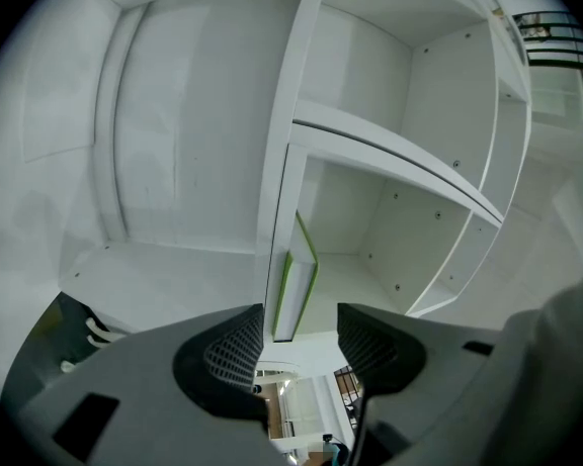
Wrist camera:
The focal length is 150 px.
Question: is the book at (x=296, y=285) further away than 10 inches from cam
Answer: no

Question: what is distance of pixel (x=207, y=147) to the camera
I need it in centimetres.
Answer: 29.2 centimetres

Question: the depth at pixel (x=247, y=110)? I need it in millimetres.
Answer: 267 millimetres

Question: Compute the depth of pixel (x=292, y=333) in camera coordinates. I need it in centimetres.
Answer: 19.9 centimetres

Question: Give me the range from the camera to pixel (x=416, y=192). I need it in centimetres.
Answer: 27.2 centimetres

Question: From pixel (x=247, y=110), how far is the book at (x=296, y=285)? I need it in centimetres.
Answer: 34.8 centimetres

